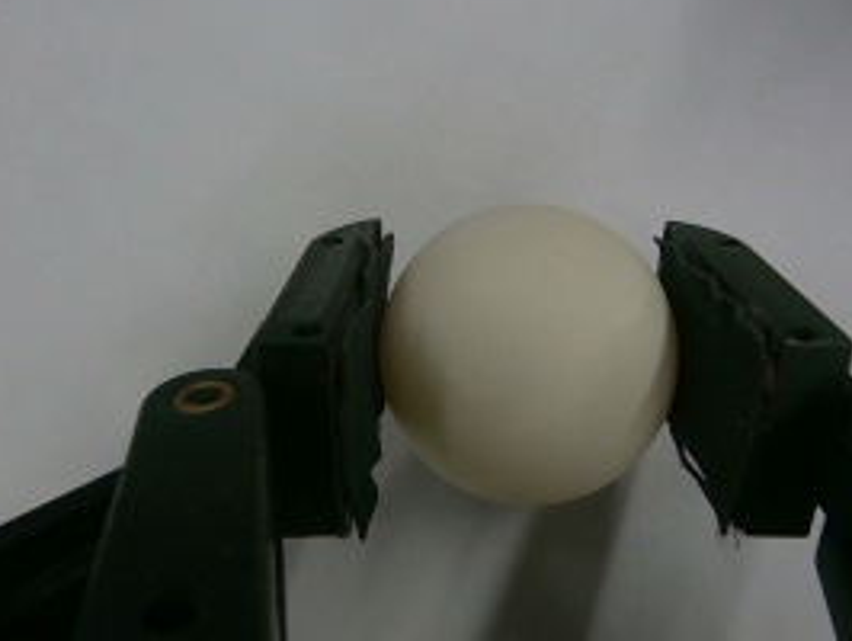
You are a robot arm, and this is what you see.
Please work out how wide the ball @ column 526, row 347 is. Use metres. Around 0.033 metres, I'd say.
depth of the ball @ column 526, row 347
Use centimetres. Somewhere near 7.0 centimetres.
